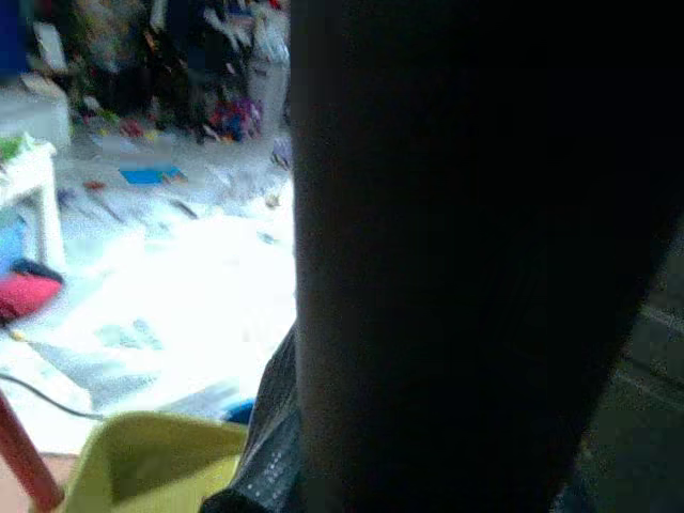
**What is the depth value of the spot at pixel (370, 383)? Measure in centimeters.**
6.6 cm

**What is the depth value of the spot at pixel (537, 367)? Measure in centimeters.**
6.1 cm

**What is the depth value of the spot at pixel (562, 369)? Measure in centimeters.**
6.1 cm

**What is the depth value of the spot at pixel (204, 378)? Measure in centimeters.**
111.7 cm

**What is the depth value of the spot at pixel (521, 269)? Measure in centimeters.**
5.6 cm

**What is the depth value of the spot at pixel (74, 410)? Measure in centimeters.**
96.4 cm

